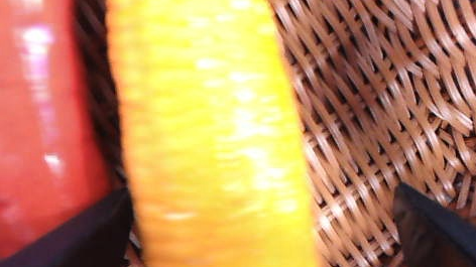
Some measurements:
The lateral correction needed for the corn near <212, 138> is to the left.
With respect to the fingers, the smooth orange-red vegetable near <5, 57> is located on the left.
